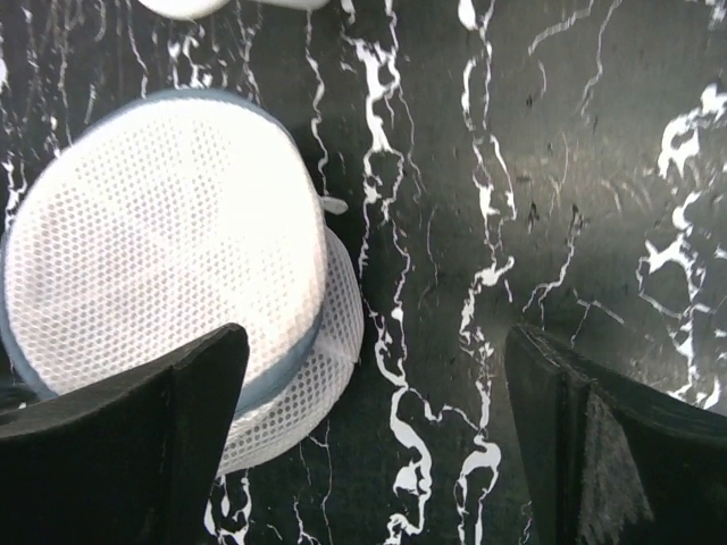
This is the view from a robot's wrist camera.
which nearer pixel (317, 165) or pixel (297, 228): pixel (297, 228)
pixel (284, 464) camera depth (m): 0.318
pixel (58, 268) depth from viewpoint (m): 0.234
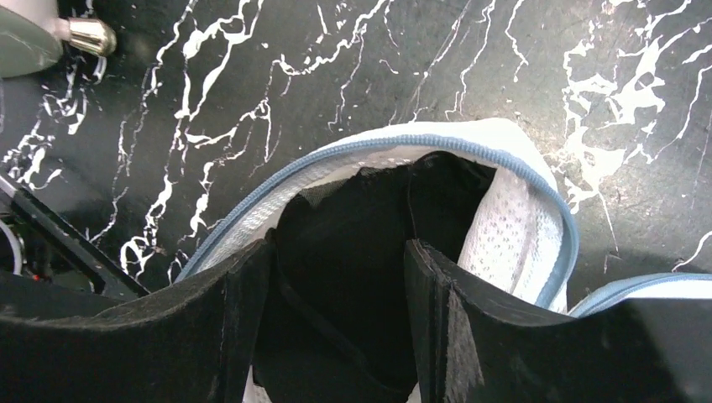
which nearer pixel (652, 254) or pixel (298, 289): pixel (298, 289)
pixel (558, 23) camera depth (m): 0.183
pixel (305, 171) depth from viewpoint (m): 0.121
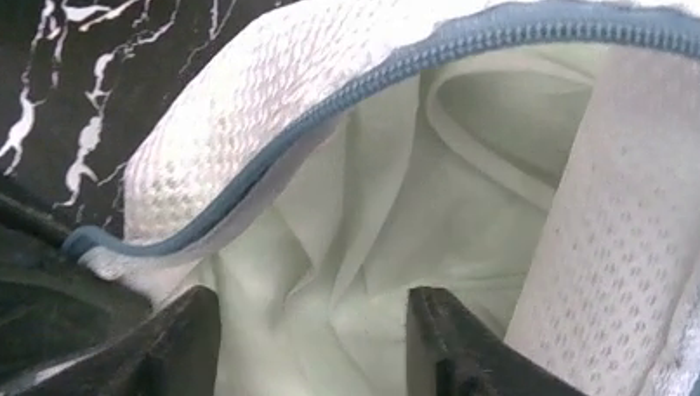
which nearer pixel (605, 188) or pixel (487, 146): pixel (605, 188)
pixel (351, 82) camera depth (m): 0.125
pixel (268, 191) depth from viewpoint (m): 0.146
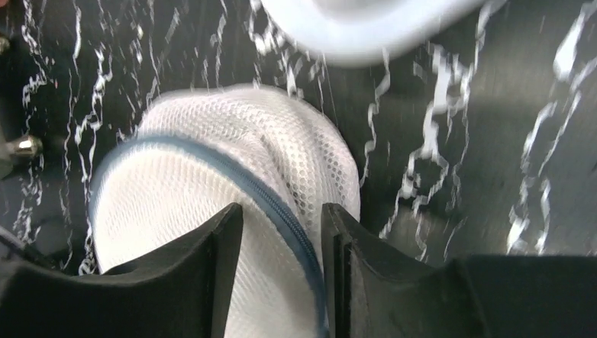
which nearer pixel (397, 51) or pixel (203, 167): pixel (203, 167)
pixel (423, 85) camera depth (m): 0.199
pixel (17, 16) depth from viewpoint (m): 0.378
